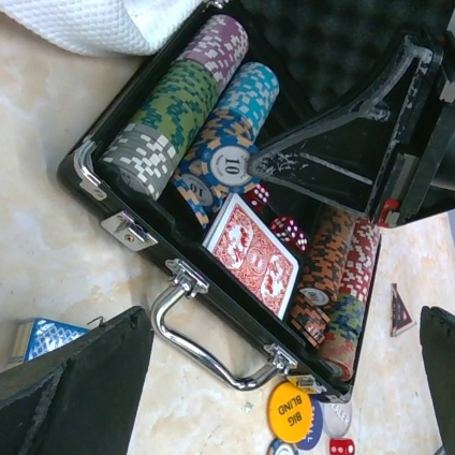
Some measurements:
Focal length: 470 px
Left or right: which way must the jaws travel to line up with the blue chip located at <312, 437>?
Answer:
Pretty sure it's right.
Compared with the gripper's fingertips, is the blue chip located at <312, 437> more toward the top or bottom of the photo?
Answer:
The blue chip located at <312, 437> is nearer the bottom of the photo than the gripper's fingertips.
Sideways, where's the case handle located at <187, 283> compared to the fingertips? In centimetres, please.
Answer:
Around 6.1 centimetres left.
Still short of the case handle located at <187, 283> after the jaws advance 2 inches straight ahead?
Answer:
Yes
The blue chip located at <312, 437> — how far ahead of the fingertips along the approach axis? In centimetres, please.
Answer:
Roughly 6.1 centimetres ahead of the tips.
